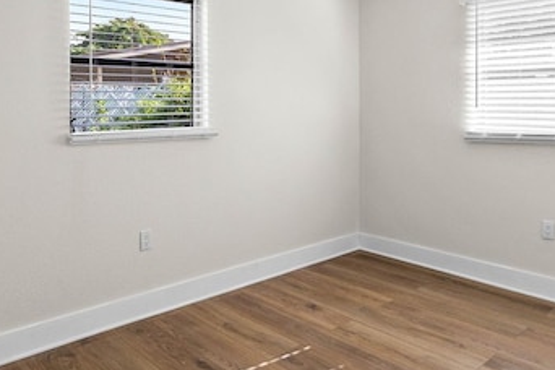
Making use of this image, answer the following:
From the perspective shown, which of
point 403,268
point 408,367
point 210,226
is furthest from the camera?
point 403,268

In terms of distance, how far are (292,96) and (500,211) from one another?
5.47ft

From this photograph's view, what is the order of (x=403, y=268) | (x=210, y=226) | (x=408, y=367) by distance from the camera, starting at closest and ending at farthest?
(x=408, y=367) → (x=210, y=226) → (x=403, y=268)

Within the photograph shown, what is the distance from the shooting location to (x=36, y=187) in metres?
2.62

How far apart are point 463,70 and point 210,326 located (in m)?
2.46

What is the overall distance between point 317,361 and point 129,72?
185 cm

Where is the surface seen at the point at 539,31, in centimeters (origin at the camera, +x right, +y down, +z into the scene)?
(169, -99, 328)

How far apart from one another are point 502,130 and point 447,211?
0.74 meters

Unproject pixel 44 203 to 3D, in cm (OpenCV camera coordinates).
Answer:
(-120, 9, 266)

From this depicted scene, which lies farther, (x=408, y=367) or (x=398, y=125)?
(x=398, y=125)

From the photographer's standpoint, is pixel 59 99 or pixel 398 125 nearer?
pixel 59 99

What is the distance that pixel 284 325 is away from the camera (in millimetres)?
3077

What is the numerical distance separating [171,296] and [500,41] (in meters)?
2.75

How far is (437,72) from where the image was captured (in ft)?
12.6

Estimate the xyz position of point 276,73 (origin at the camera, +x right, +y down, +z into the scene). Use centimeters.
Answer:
(-1, -82, 370)

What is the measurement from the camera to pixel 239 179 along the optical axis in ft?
11.7

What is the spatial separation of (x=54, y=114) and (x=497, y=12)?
2915 mm

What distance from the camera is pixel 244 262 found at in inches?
145

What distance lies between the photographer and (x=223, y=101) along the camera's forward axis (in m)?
3.37

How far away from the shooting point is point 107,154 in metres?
2.87

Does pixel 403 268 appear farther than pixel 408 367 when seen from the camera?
Yes

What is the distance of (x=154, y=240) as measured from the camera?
10.3ft

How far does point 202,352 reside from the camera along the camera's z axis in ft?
9.02
